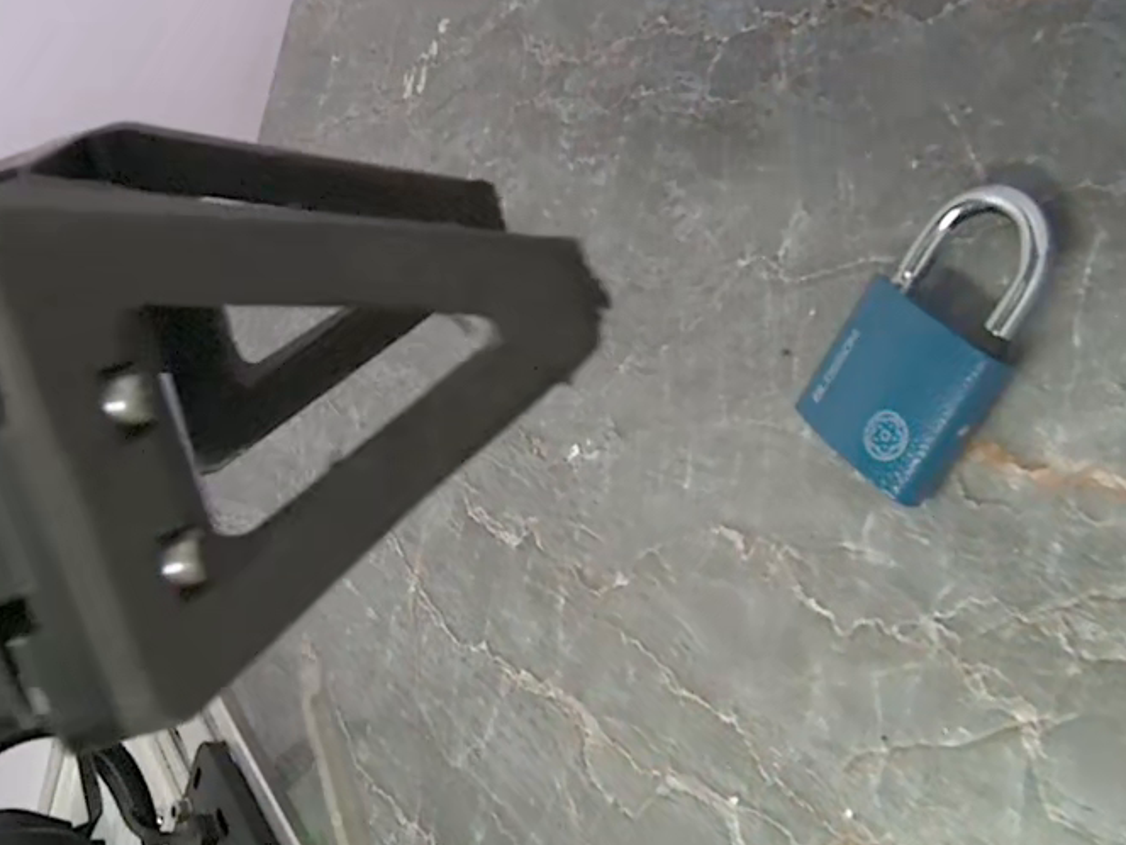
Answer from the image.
Q1. Before I do anything, I need to know how wide the padlock at pixel (896,401) is.
(A) 6.9cm
(B) 1.0cm
(C) 3.6cm
(D) 1.9cm
A1. C

Q2. Estimate the real-world distance between the silver shackle at pixel (1008,202) and the padlock at pixel (896,401).
(A) 4.4cm
(B) 2.7cm
(C) 1.0cm
(D) 1.6cm
A2. A

Q3. Depth estimate for the padlock at pixel (896,401), please.
(A) 6.5cm
(B) 24.6cm
(C) 12.6cm
A3. B

